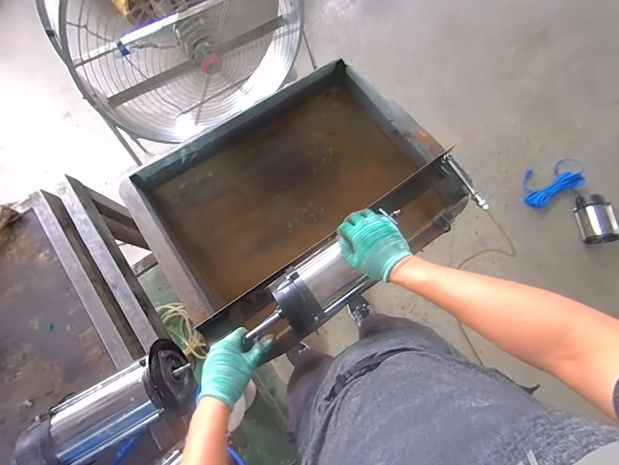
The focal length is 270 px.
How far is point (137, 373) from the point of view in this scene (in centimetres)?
48.3

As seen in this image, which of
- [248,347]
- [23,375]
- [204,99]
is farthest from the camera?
[204,99]

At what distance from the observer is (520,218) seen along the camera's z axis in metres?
1.452

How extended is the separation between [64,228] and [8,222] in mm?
117

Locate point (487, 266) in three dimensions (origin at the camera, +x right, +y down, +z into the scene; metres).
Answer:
(0.950, 0.179, 1.417)

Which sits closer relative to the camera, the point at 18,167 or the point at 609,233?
the point at 609,233

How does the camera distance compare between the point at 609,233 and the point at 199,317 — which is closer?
the point at 199,317

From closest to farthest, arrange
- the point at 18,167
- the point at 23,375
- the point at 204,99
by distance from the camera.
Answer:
the point at 23,375 < the point at 204,99 < the point at 18,167

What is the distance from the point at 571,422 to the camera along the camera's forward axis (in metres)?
0.184

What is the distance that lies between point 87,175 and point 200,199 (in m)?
1.274

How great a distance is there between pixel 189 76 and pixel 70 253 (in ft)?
2.270

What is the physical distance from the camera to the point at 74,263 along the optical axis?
0.621 m

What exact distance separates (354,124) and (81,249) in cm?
83.2

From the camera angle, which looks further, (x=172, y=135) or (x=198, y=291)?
(x=172, y=135)

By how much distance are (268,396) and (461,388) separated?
989mm

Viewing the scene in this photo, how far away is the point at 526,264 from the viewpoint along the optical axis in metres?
1.384

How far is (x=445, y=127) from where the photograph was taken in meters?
1.666

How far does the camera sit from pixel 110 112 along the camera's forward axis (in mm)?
875

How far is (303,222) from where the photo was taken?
85.3 centimetres

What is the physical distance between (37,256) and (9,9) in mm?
2167

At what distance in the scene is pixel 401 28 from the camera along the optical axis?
171.0 centimetres

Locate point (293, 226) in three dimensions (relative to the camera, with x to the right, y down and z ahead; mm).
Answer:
(-50, -19, 855)

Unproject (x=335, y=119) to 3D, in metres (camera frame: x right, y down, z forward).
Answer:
(0.087, -0.378, 0.886)
